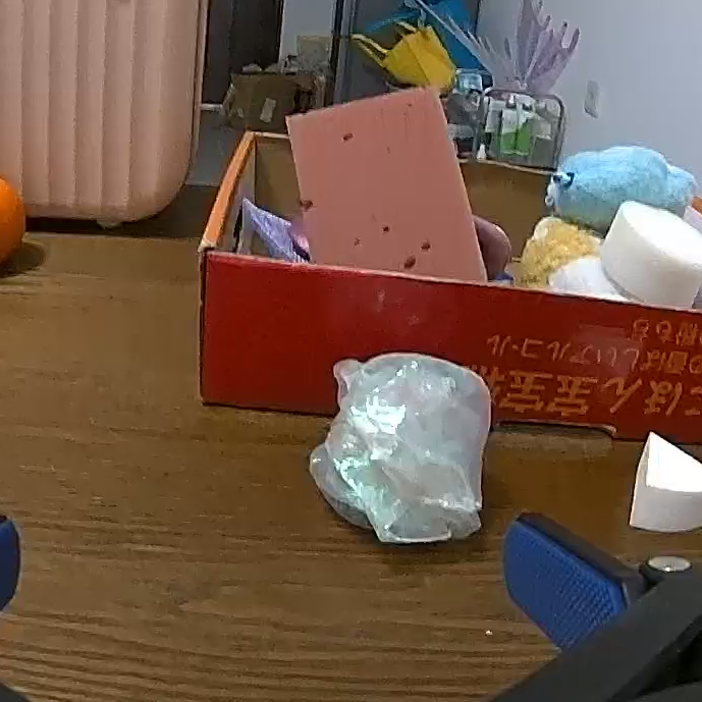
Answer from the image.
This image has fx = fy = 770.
The pink sponge: how wide in mm? Return JSON. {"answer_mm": 69}
Report the depth value at the blue plush. In mm, please. Return JSON. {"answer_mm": 391}
The red cardboard box or the pink suitcase: which one is nearer the camera? Return JSON. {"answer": "red cardboard box"}
